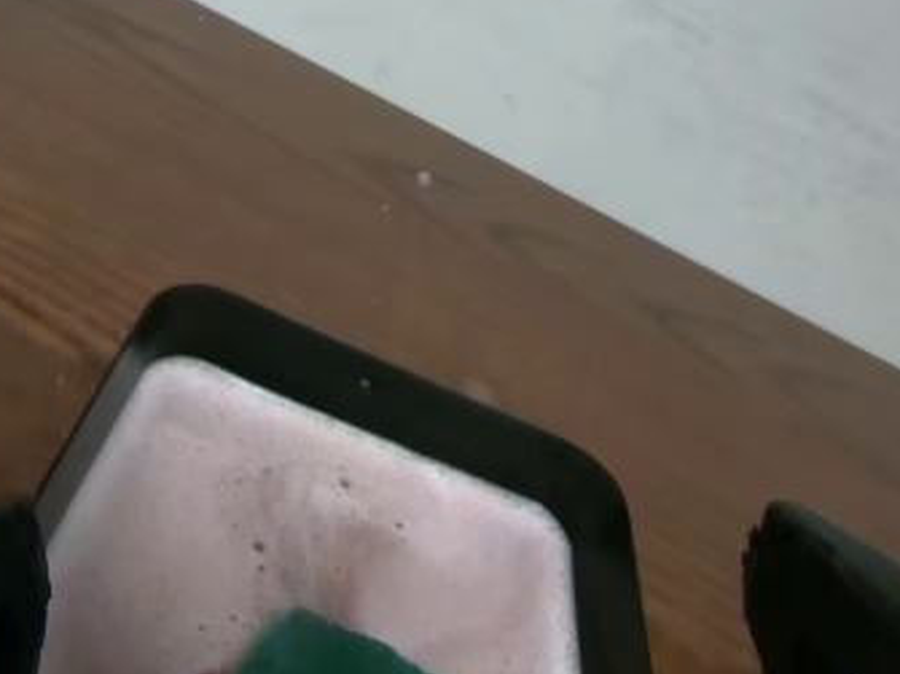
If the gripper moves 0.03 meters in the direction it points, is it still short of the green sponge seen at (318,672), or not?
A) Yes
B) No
A
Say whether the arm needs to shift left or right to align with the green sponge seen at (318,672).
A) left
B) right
A
